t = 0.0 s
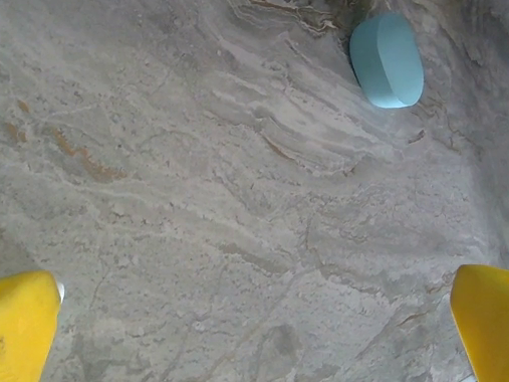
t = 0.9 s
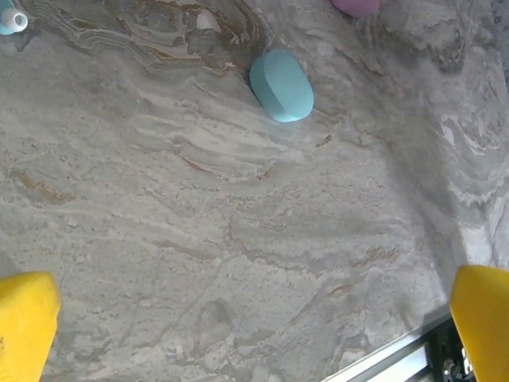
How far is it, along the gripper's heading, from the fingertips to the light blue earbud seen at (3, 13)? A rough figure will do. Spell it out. fourteen centimetres
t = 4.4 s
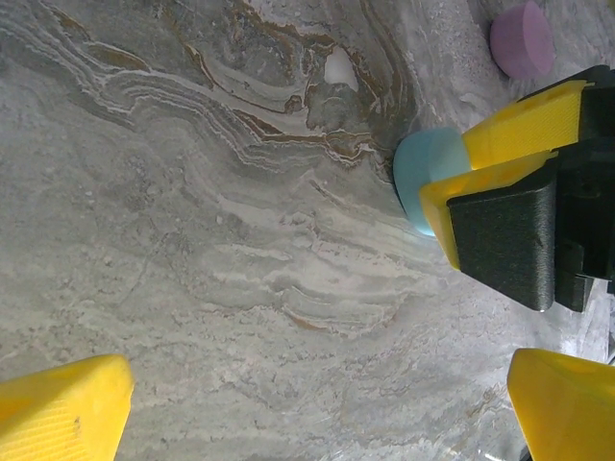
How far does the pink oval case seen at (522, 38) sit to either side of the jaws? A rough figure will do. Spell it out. right by thirteen centimetres
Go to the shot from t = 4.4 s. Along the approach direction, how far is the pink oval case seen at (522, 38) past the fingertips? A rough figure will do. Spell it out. twenty-one centimetres
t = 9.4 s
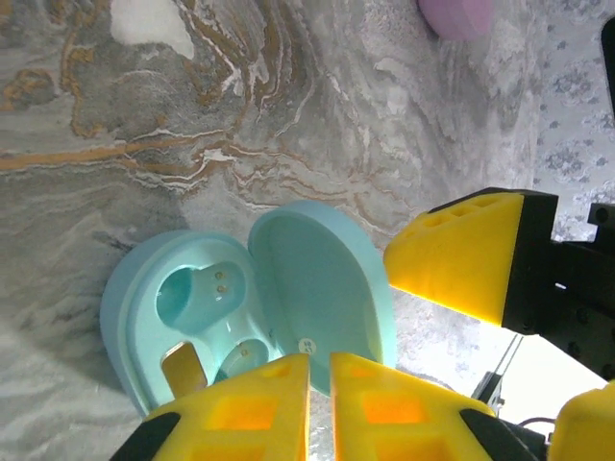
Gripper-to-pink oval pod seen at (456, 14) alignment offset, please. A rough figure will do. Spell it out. right by seven centimetres; up by nine centimetres
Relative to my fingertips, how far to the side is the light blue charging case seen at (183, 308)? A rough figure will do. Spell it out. left by three centimetres
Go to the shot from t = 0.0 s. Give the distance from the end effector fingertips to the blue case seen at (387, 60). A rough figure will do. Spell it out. eighteen centimetres
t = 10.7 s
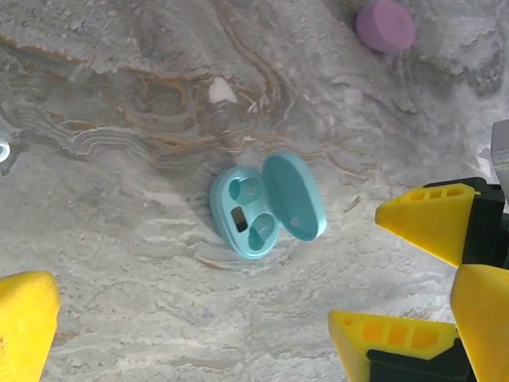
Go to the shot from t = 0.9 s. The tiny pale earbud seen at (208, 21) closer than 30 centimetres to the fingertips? yes
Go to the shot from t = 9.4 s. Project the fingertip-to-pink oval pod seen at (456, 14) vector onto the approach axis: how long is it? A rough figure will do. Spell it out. fifteen centimetres
